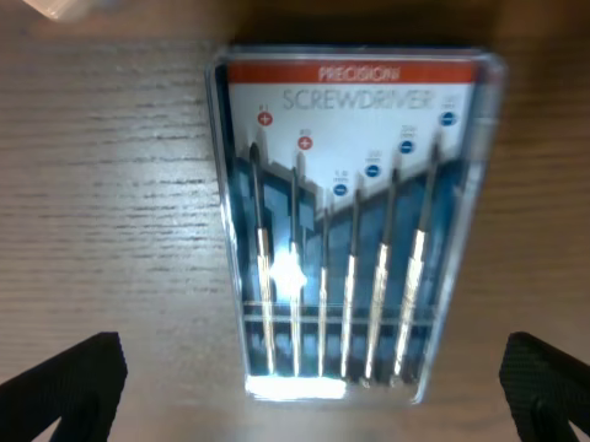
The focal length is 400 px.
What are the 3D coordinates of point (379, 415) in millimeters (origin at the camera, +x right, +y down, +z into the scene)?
(40, 93, 189)

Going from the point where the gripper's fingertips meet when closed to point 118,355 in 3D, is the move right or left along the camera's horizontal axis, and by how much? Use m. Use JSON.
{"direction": "left", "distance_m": 0.046}

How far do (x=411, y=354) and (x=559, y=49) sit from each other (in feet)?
0.377

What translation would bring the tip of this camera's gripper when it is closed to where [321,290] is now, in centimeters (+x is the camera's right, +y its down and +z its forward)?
(0.6, -1.1, 4.2)

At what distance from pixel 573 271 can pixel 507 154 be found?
5.6cm

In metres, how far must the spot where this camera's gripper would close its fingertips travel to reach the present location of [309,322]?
0.052

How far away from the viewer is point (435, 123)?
0.106m

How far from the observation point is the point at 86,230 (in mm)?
139

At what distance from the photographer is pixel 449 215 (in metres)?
0.119

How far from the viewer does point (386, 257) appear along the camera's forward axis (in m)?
0.128

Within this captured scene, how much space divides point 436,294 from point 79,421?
11.0 cm

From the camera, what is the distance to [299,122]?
10.8 centimetres

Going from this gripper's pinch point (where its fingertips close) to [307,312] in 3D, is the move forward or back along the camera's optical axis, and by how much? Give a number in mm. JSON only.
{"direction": "forward", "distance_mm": 49}

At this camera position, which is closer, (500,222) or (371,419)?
(500,222)

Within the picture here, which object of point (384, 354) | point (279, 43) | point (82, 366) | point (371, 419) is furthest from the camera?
point (371, 419)

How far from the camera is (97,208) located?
0.134 meters

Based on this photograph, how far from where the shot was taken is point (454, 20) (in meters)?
0.096

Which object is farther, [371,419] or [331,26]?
[371,419]

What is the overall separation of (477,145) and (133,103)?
9.9 centimetres

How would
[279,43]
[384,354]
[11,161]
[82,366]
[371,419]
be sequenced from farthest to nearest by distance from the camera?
1. [371,419]
2. [384,354]
3. [11,161]
4. [279,43]
5. [82,366]

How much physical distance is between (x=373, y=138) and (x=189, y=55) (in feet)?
0.176

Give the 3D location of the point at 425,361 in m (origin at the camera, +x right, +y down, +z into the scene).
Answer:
(0.054, 0.058, 0.163)

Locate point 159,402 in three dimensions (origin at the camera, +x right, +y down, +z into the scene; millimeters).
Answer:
(-65, 87, 193)

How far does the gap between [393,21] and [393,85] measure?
1.5cm

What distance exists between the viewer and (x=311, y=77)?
3.97 inches

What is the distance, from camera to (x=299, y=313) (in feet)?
0.474
